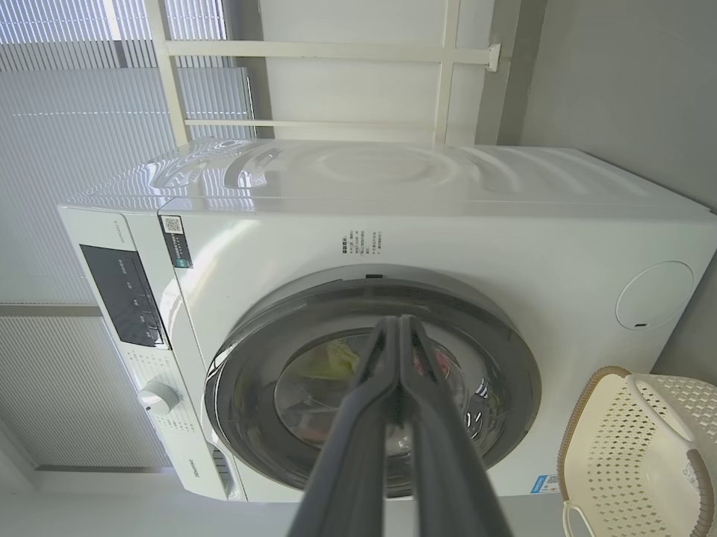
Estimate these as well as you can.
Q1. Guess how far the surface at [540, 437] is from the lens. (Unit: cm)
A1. Roughly 60.9 cm.

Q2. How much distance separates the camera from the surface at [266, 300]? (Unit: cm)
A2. That's 43.4 cm.

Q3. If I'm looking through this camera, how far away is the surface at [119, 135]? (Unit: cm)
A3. 112.2 cm, roughly.

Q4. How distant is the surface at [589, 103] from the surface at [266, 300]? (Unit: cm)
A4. Straight line: 73.1 cm.

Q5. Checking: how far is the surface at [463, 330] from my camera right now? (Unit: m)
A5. The camera is 0.408 m from the surface at [463, 330].

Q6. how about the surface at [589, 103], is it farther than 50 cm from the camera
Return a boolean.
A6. True

